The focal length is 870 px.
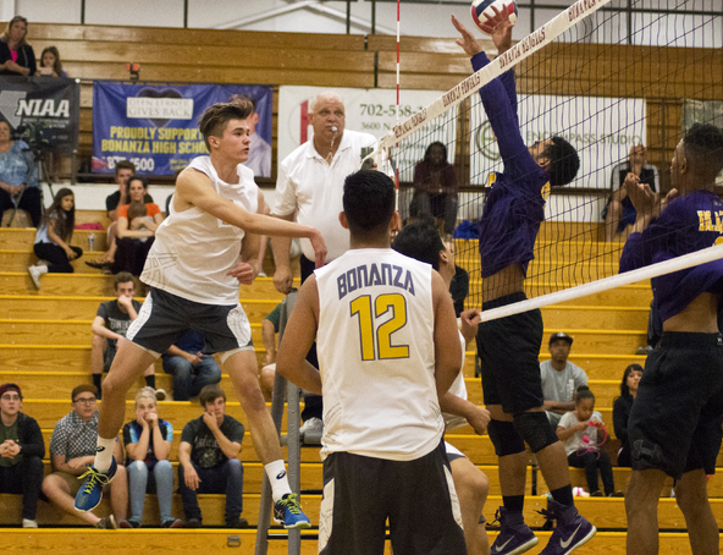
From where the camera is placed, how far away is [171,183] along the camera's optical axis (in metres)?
13.4

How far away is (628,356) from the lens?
32.8ft

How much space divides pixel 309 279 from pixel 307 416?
2347 mm

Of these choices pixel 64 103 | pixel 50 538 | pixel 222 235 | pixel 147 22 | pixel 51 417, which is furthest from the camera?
pixel 147 22

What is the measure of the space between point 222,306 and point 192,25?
42.1 feet

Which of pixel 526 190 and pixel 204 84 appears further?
pixel 204 84

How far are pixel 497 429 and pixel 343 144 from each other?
194 cm

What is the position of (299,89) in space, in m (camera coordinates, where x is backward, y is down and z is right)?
(-13.36, -2.87, -0.94)

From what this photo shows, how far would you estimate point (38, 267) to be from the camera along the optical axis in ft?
35.7

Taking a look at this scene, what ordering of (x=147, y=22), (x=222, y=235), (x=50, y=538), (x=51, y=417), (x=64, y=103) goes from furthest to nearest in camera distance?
(x=147, y=22), (x=64, y=103), (x=51, y=417), (x=50, y=538), (x=222, y=235)

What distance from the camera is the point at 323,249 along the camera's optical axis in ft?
13.6

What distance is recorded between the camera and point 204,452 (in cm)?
778

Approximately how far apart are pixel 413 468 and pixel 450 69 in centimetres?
1238

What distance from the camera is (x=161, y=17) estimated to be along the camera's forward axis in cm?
1625

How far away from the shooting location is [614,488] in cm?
835

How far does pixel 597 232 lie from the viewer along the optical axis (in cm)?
1235

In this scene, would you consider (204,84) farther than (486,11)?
Yes

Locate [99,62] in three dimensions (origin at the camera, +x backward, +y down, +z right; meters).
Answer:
(-14.59, -3.58, -4.38)

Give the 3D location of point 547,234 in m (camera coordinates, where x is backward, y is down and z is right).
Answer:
(-12.25, -0.61, 2.61)

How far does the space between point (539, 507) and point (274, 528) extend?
7.66 feet

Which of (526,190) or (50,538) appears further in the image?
(50,538)

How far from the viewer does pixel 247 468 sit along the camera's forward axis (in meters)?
8.12

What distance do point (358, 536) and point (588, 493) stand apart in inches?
216
